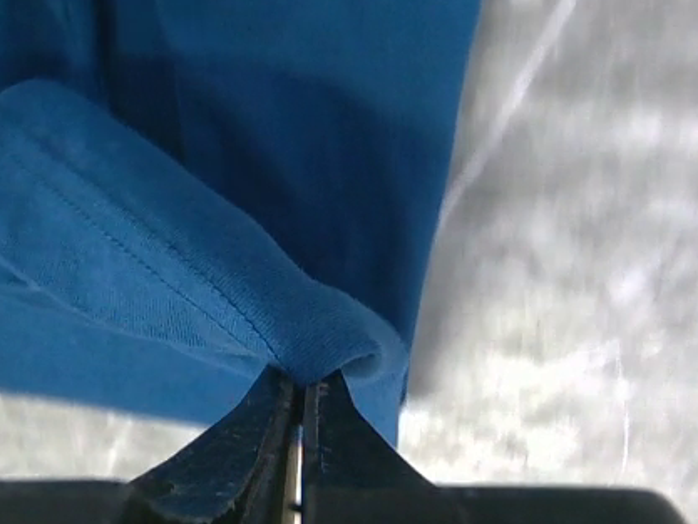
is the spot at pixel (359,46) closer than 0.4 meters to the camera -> yes
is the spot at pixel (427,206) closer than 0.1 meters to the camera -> no
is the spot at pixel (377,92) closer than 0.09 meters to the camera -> no
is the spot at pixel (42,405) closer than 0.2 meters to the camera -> no
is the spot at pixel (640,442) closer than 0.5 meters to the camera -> yes
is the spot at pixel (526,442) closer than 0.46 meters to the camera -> yes
